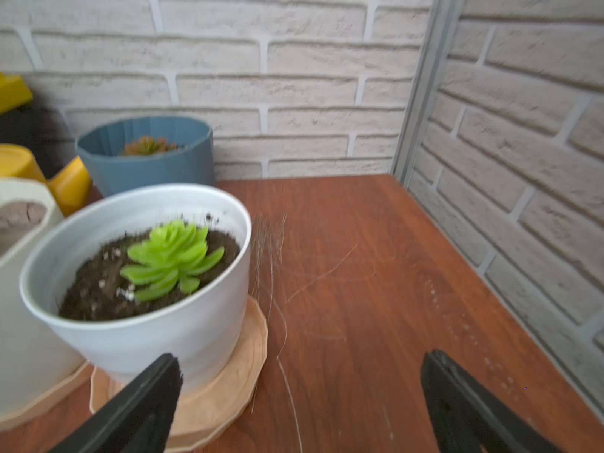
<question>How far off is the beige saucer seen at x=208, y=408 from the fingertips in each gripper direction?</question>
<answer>left 2.8 inches / down 4.5 inches / forward 2.0 inches</answer>
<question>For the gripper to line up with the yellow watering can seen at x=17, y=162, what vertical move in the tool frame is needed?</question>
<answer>up 1.1 inches</answer>
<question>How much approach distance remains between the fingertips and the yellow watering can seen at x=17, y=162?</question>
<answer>6.9 inches</answer>
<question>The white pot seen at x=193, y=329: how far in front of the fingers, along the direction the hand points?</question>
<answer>1.1 inches</answer>
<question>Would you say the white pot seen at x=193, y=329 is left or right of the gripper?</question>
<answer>left</answer>
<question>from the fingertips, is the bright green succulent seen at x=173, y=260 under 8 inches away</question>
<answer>yes</answer>
